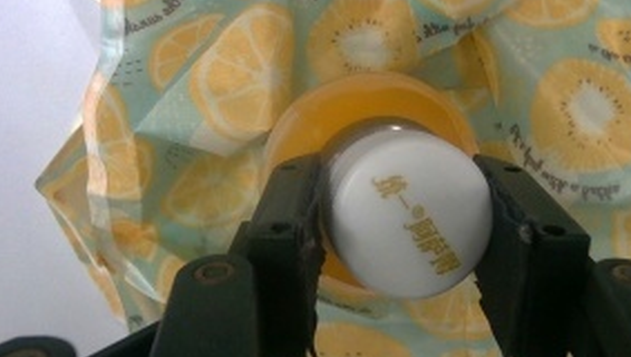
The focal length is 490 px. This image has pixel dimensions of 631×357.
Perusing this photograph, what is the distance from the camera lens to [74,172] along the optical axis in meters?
0.202

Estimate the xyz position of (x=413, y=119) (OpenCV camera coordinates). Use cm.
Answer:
(2.7, -1.6, 13.2)

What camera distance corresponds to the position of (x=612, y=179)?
0.181 m

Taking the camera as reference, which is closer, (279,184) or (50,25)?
(279,184)

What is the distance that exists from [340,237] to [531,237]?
0.034 meters

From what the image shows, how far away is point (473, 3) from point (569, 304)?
14.0 cm

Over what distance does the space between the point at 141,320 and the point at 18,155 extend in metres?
0.101

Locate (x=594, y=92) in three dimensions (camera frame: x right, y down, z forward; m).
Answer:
(0.111, -0.034, 0.185)

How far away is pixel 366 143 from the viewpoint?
0.093 meters

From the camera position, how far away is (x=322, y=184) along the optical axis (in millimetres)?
99

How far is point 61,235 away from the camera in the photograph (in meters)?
0.247

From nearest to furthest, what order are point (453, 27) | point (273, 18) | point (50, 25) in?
point (273, 18) → point (453, 27) → point (50, 25)

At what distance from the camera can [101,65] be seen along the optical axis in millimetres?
175

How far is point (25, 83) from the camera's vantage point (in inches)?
9.35

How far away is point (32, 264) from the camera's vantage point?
0.248 meters

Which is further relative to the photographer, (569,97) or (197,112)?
(569,97)

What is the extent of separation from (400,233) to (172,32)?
12.4 centimetres
